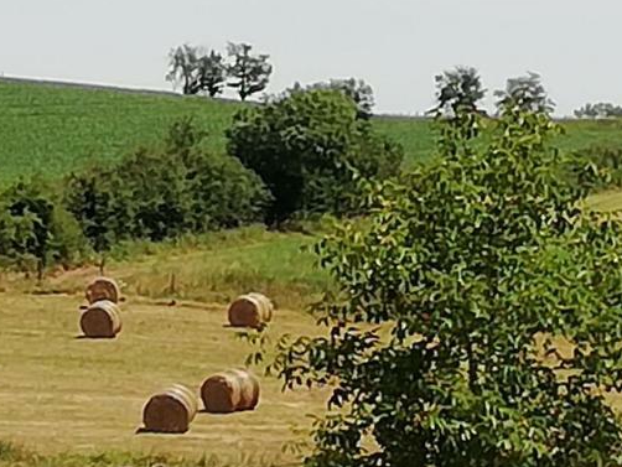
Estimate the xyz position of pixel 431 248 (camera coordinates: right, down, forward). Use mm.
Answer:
(1302, 161, 19958)

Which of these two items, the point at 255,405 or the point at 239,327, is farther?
the point at 239,327

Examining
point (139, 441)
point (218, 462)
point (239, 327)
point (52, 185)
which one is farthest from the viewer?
point (52, 185)

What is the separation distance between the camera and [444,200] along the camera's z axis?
2005cm

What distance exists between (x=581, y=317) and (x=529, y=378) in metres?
0.85

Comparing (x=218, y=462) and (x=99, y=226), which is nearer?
(x=218, y=462)

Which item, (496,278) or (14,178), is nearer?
(496,278)

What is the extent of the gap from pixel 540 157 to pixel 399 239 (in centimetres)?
188

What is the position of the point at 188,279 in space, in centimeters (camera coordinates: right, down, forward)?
(-381, 143, 5776)

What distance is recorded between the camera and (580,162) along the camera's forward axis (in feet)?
66.5

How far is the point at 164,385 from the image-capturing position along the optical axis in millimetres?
38665

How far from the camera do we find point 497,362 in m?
19.5

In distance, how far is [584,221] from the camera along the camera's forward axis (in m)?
20.6

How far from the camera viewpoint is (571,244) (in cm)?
2013

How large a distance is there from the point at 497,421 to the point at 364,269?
2206 millimetres

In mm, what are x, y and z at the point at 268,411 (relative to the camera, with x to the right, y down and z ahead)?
(-813, 3389, 35023)

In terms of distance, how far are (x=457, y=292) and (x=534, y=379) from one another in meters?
1.29

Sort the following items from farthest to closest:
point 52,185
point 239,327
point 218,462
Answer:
point 52,185, point 239,327, point 218,462

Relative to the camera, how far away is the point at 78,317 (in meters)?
51.2

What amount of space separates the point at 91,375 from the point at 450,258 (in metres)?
21.8

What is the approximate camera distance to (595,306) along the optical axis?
19.6 meters

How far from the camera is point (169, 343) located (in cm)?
4620

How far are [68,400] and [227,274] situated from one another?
830 inches
